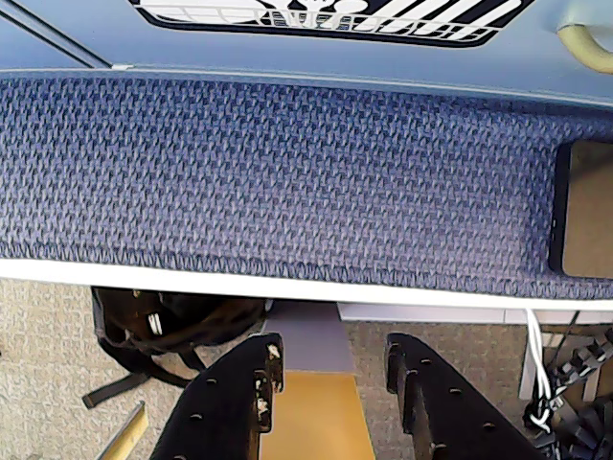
Depth of the blue fabric strip located at column 286, row 172 from the viewer in cm? Round it.
Answer:
31
For this image, determine the depth of the spot at pixel column 408, row 125. Measure in cm. Round it.
Answer:
30
Work out how far the spot at pixel column 106, row 241 is from the camera's viewpoint. Measure in cm. Round it.
Answer:
31
